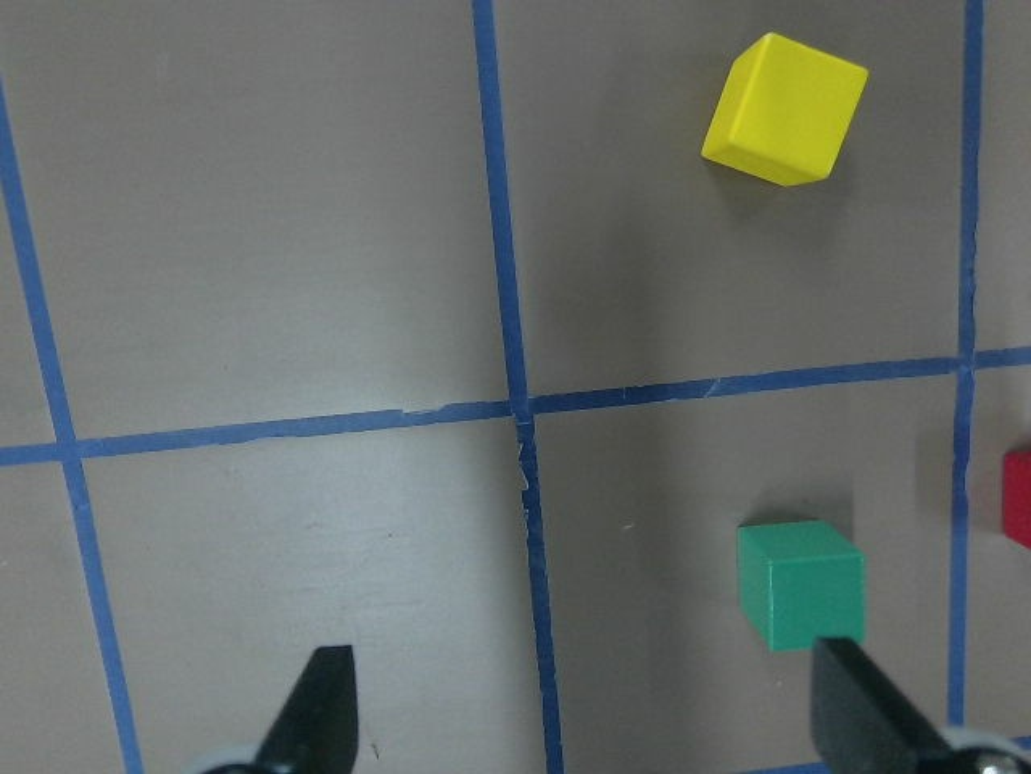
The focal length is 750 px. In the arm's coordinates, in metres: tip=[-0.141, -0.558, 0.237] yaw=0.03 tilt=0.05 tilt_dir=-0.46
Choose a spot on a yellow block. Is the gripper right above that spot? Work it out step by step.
Yellow block: pixel (790, 100)
Going straight down, the gripper lands at: (526, 436)
Offset right in the image ≈ 0.116 m
Offset up in the image ≈ 0.157 m
Image right, in the arm's axes = (cos(yaw), sin(yaw)) = (cos(0.03), sin(0.03)) = (1.000, 0.030)
Image up, in the arm's axes = (-sin(yaw), cos(yaw)) = (-0.030, 1.000)
Move = offset right × image right + offset up × image up = 0.116 × (1.000, 0.030) + 0.157 × (-0.030, 1.000) = (0.111, 0.160) m
Target = tip + move = (-0.141, -0.558) + (0.111, 0.160) = (-0.030, -0.398) m
Distance to move = √(0.111² + 0.160²) = 0.195 m
Lined up (within 0.02 m)? 0.195 ≥ 0.02, so no
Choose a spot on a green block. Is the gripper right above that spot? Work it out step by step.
Green block: pixel (799, 571)
Going straight down, the gripper lands at: (526, 436)
Offset right in the image ≈ 0.130 m
Offset up in the image ≈ -0.062 m
Image right, in the arm's axes = (cos(yaw), sin(yaw)) = (cos(0.03), sin(0.03)) = (1.000, 0.030)
Image up, in the arm's axes = (-sin(yaw), cos(yaw)) = (-0.030, 1.000)
Move = offset right × image right + offset up × image up = 0.130 × (1.000, 0.030) + (-0.062) × (-0.030, 1.000) = (0.132, -0.058) m
Target = tip + move = (-0.141, -0.558) + (0.132, -0.058) = (-0.009, -0.616) m
Distance to move = √(0.132² + (-0.058)²) = 0.144 m
Lined up (within 0.02 m)? 0.144 ≥ 0.02, so no
